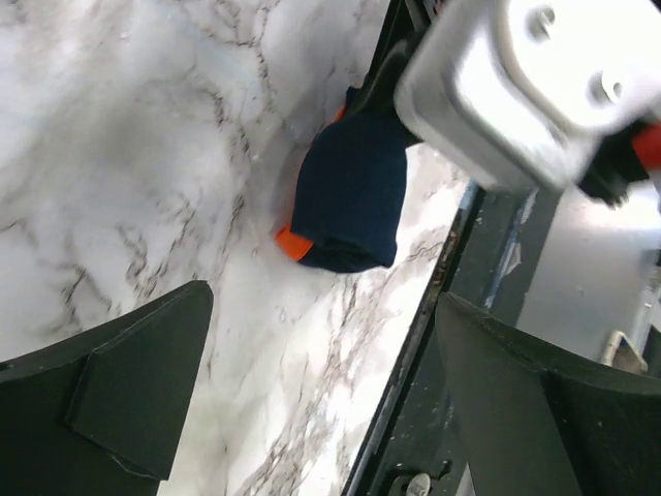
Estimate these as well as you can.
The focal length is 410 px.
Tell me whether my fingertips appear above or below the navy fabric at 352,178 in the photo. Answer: below
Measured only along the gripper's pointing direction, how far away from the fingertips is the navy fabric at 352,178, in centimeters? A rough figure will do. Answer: 7 centimeters
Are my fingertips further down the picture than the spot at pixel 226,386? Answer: no
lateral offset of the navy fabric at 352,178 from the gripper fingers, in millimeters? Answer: 16 millimeters to the right
